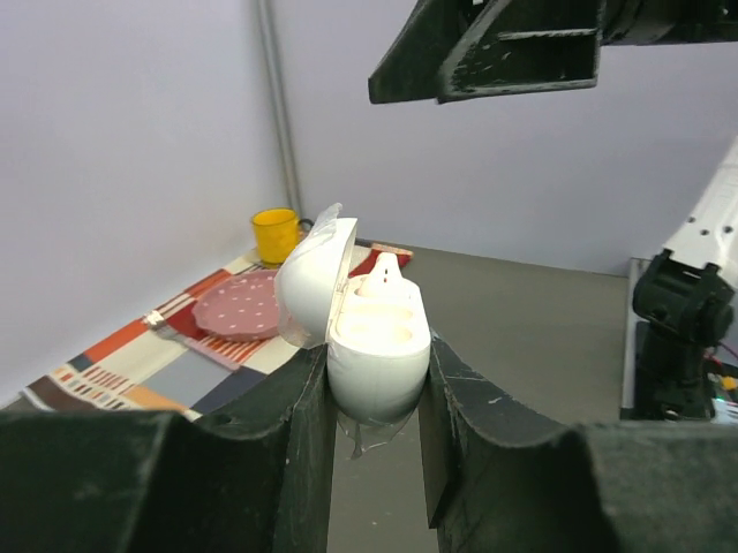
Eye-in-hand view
Q: Compute the depth of the surface at (416, 210) in camera coordinates. (Unit: inches) Roughly is fine.
A: Approx. 37 inches
Q: Tell me the distance from the viewpoint to the surface at (416, 122). (Unit: inches) Roughly is fine.
A: Approx. 34 inches
Q: From where the camera sits, does the case at (375, 346) lie nearer than the surface at (386, 271)?
A: Yep
Q: Find the depth of the surface at (72, 43). (Unit: inches) Roughly is fine.
A: Approx. 24 inches
Q: Ranking the surface at (597, 497) and the surface at (370, 24) by distance from the camera, which comes out farther?
A: The surface at (370, 24)
Q: Please compute the straight-line distance between the surface at (453, 288) and the case at (375, 346). (Unit: inches) Roughly is fine.
A: Approx. 27 inches
Q: How far off is the surface at (370, 24) from the surface at (416, 122)? (Unit: inches) Roughly is fine.
A: Approx. 8 inches
